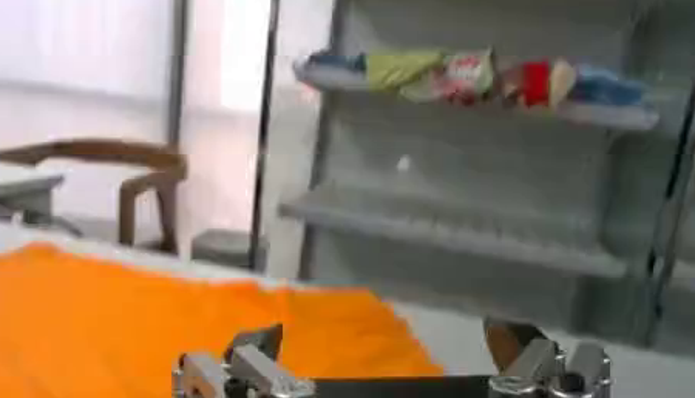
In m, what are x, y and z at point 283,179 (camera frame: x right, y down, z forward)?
(-0.174, -0.051, 1.423)

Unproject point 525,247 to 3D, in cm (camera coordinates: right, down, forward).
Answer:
(44.7, 12.2, 125.3)

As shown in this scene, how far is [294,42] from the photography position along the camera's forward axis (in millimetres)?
1347

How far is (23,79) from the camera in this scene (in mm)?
2308

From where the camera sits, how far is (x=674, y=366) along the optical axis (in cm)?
54.0

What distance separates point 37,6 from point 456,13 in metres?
1.77

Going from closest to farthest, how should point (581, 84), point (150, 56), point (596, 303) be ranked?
point (581, 84), point (596, 303), point (150, 56)

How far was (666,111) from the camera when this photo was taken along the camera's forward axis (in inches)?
45.05

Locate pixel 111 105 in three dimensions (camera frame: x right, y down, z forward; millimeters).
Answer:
(-982, -388, 2210)

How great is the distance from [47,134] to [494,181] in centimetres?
193.6

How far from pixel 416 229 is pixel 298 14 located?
628 mm

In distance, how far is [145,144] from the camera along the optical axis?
202.4 cm

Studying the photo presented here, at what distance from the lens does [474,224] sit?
1403mm

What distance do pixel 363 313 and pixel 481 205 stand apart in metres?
1.11

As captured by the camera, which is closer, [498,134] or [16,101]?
[498,134]

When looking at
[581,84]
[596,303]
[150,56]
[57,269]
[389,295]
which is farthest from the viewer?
[150,56]

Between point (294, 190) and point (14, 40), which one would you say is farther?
point (14, 40)

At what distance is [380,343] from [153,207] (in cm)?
176.7

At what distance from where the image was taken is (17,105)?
233.6 cm

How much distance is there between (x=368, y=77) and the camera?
1.28m

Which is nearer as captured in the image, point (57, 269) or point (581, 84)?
point (57, 269)

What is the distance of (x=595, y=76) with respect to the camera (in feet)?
3.85

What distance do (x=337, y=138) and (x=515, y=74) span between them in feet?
2.22
